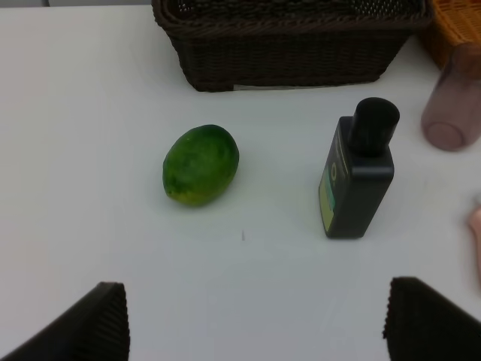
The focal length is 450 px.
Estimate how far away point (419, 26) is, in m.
0.46
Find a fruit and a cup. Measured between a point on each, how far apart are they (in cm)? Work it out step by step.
Fruit: at (201, 165), depth ~ 39.2 cm
Cup: at (452, 101), depth ~ 45.5 cm
Offset in the image plane ~ 25.2 cm
Depth offset = 45.5 - 39.2 = 6.3 cm
Distance = sqrt(offset in the image plane**2 + depth offset**2) = sqrt(25.2**2 + 6.3**2) = 26.0 cm
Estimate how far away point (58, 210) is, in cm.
42.9
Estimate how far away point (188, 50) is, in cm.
45.9
